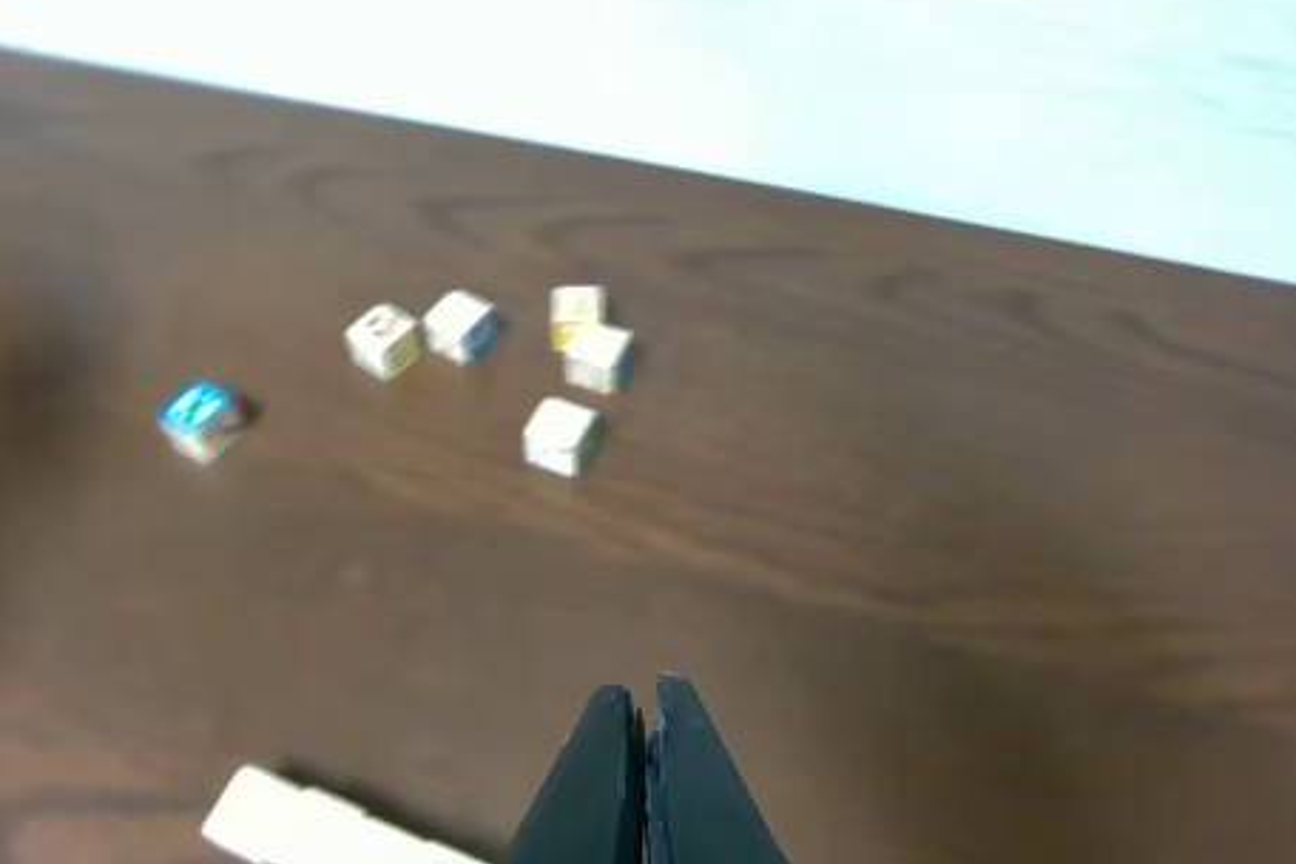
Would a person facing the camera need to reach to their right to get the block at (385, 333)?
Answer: Yes.
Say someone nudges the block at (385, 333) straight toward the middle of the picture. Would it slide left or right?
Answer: Right.
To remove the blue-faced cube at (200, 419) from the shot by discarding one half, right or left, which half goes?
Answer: Left.
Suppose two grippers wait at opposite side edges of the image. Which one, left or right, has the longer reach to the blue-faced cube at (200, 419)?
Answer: Right.
